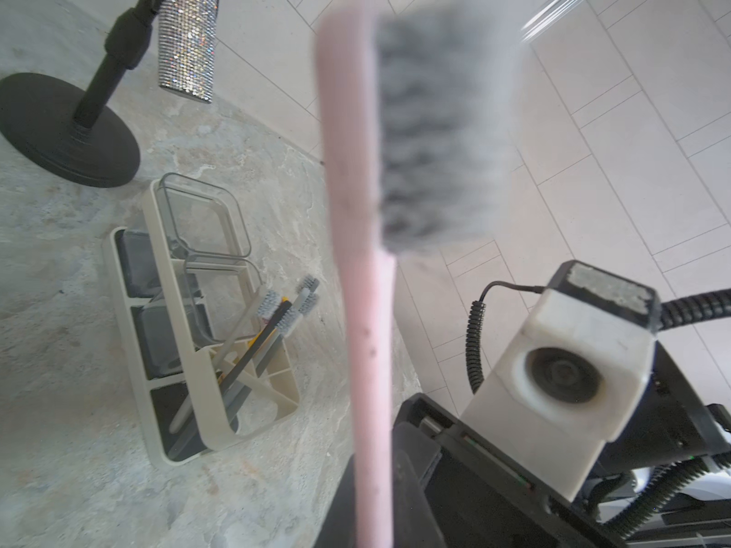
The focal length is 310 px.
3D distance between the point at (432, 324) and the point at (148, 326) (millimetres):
640
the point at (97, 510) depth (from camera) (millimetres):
229
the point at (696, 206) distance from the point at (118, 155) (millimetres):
925
